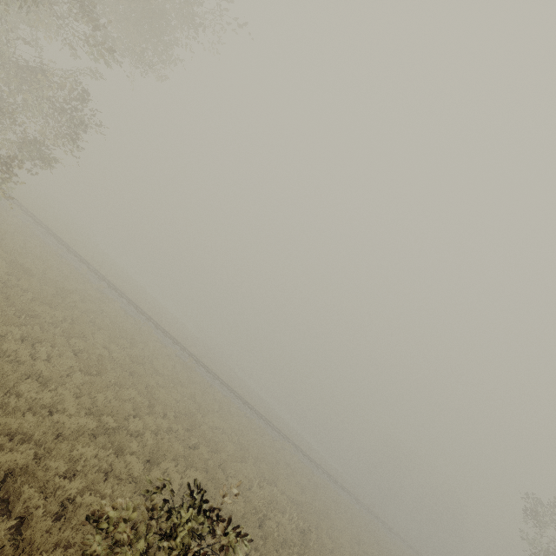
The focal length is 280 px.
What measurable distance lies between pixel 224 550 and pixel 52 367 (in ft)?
29.9

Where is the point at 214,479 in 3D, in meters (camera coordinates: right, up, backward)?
(-2.59, -8.16, -11.27)

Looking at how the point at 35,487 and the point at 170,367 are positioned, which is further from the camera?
the point at 170,367

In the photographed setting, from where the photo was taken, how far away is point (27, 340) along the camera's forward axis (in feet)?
31.7

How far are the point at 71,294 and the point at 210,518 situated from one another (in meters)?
15.7

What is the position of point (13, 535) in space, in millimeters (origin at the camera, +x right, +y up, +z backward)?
(-4594, -4474, -4828)

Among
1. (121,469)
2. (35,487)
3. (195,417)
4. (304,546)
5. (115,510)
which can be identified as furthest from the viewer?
(195,417)

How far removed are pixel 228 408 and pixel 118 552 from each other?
2158cm

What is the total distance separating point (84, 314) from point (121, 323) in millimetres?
5343

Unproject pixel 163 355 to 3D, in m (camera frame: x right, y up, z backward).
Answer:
(-8.67, -5.90, -21.09)

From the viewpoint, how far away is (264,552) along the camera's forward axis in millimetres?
9828

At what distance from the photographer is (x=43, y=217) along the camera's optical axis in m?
30.4

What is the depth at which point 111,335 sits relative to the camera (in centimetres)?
1588

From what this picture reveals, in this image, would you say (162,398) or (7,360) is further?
(162,398)

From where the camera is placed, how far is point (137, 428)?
9.80 meters

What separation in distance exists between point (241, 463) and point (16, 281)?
13.8 m

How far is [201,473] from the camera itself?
1034cm

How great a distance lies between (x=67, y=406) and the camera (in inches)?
326

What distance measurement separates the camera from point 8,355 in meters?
8.18

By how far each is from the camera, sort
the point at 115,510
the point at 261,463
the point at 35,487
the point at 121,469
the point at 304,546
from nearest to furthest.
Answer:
1. the point at 115,510
2. the point at 35,487
3. the point at 121,469
4. the point at 304,546
5. the point at 261,463
